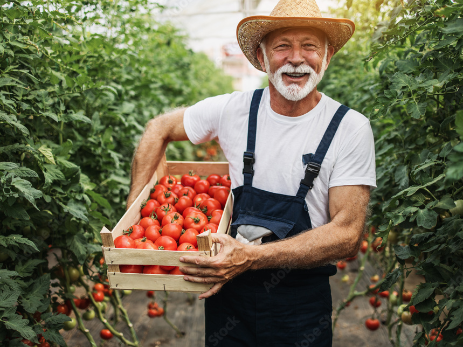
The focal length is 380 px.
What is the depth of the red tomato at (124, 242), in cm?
172.0
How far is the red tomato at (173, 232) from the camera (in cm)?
186.7
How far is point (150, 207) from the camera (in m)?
2.084
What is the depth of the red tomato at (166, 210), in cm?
204.5
